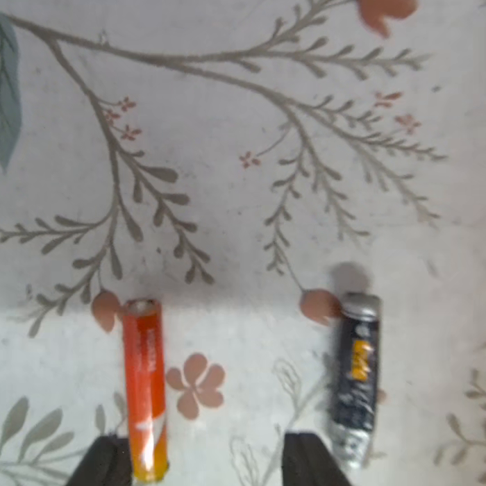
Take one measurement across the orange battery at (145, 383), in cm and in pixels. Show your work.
True span ≈ 4.7 cm
Edge pixels: (140, 299), (151, 482)
Span in pixels = √((151 - 140)² + (482 - 299)²) = 183 px
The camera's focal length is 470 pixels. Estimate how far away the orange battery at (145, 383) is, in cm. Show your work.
Distance from the camera = focal length × true span / span in pixels = 470 × 4.7 / 183 = 12.1 cm
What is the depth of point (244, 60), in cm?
11.8
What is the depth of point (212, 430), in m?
0.13
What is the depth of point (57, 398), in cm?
12.9
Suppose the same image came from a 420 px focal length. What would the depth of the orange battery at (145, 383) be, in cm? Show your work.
Distance from the camera = focal length × true span / span in pixels = 420 × 4.7 / 183 = 10.8 cm
